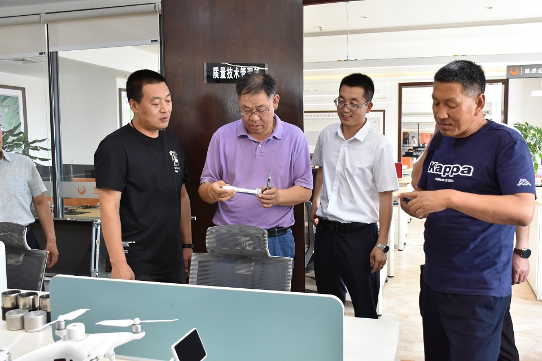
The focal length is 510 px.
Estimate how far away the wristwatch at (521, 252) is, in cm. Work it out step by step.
Edges: (513, 252), (530, 253)
True size ≈ 8.6 cm
Size in the image = √((530 − 513)² + (253 − 252)²) = 17 px
Depth = focal length × true size ÷ size in the image = 510 × 8.6 ÷ 17 = 258.0 cm
